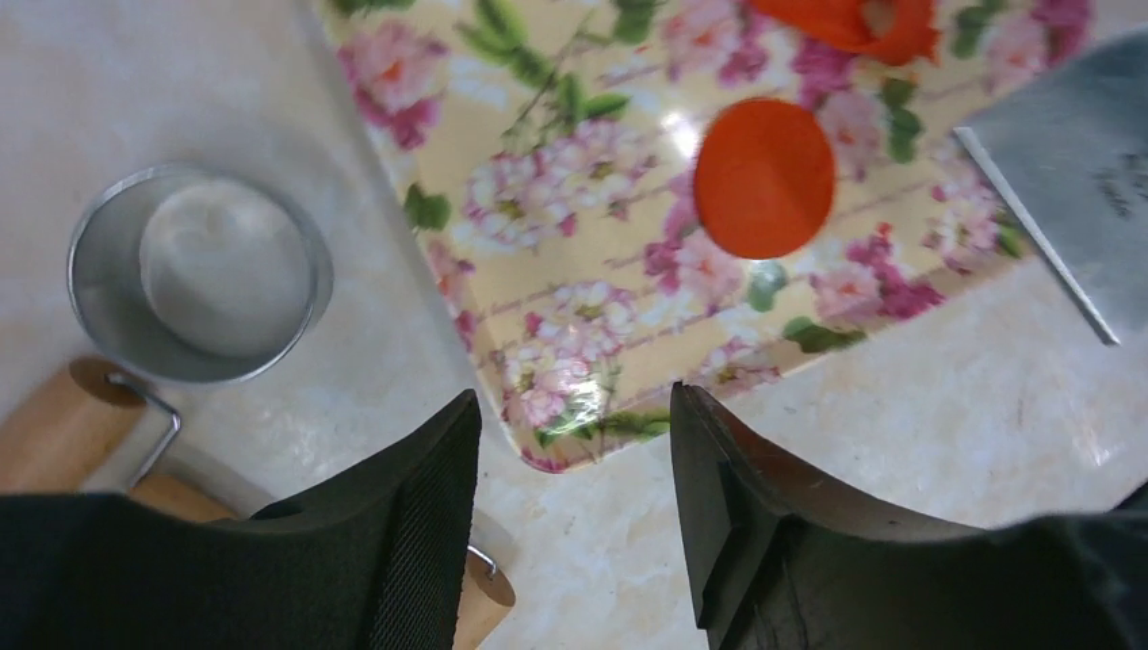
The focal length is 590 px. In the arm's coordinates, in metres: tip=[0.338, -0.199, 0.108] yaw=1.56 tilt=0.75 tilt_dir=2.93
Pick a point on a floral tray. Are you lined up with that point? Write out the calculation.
Floral tray: at (539, 102)
Where the gripper would land if lowered straight down: (541, 343)
Offset right in the picture ≈ -0.001 m
Offset up in the picture ≈ 0.093 m
Picture right, in the arm's axes = (cos(yaw), sin(yaw)) = (cos(1.56), sin(1.56)) = (0.011, 1.000)
Picture up, in the arm's axes = (-sin(yaw), cos(yaw)) = (-1.000, 0.011)
Move = offset right × picture right + offset up × picture up = -0.001 × (0.011, 1.000) + 0.093 × (-1.000, 0.011) = (-0.093, 0.000) m
New position = tip + move = (0.338, -0.199) + (-0.093, 0.000) = (0.245, -0.199) m
Distance to move = √((-0.093)² + 0.000²) = 0.093 m
Lined up (within 0.02 m)? 0.093 ≥ 0.02, so no
